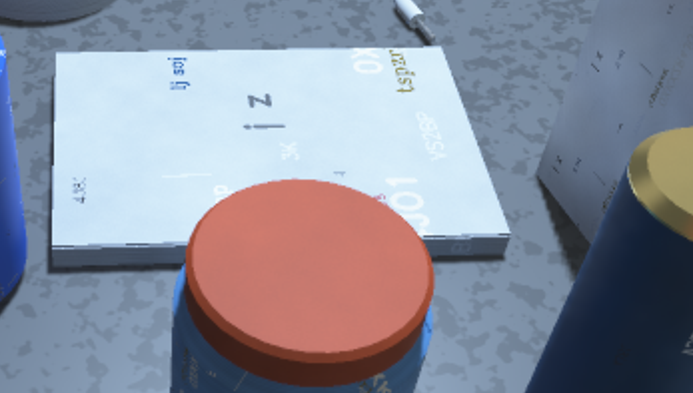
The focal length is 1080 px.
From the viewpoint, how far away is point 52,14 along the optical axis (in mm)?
574

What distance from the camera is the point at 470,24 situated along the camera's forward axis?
620 mm

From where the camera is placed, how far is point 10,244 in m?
0.417

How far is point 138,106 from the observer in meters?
0.515

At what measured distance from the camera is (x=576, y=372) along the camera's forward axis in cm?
37.8

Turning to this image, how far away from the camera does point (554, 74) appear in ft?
1.954

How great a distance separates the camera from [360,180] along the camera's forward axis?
498 mm

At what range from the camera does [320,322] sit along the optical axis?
0.968 feet

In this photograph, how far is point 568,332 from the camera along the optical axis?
14.90 inches
